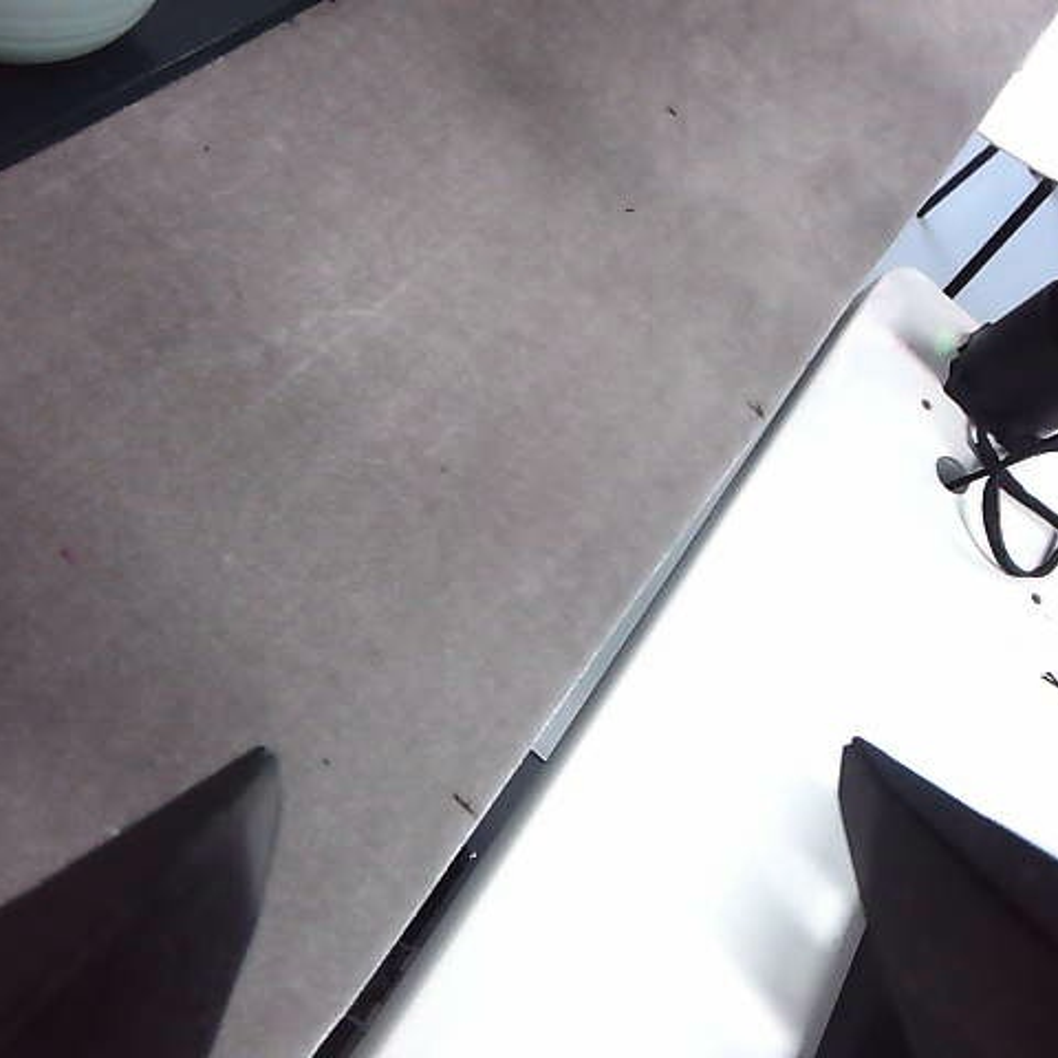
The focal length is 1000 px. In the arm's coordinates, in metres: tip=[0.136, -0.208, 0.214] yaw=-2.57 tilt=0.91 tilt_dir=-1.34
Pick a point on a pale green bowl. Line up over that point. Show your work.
Pale green bowl: pixel (40, 38)
Where the gripper would land: (299, 931)
Offset right in the picture ≈ -0.117 m
Offset up in the picture ≈ 0.247 m
Picture right, in the arm's axes = (cos(yaw), sin(yaw)) = (cos(-2.57), sin(-2.57)) = (-0.841, -0.541)
Picture up, in the arm's axes = (-sin(yaw), cos(yaw)) = (0.541, -0.841)
Move = offset right × picture right + offset up × picture up = -0.117 × (-0.841, -0.541) + 0.247 × (0.541, -0.841) = (0.232, -0.144) m
Target = tip + move = (0.136, -0.208) + (0.232, -0.144) = (0.368, -0.352) m
Length of the move = √(0.232² + (-0.144)²) = 0.273 m
Lined up already (within 0.02 m)? 0.273 ≥ 0.02, so no
